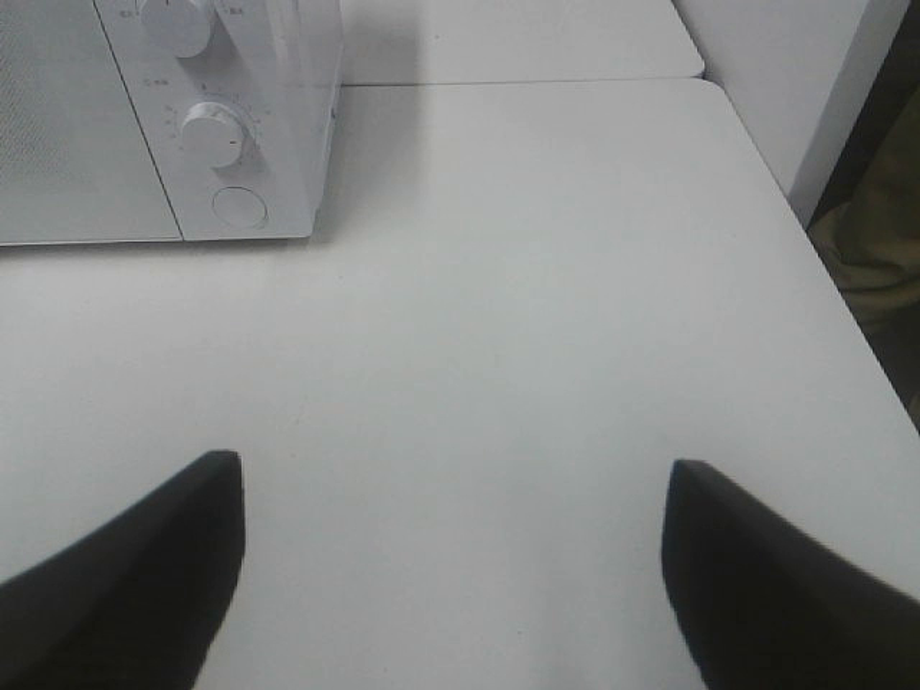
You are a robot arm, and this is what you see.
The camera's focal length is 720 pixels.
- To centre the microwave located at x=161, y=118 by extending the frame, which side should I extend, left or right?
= left
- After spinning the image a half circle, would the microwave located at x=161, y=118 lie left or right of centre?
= right
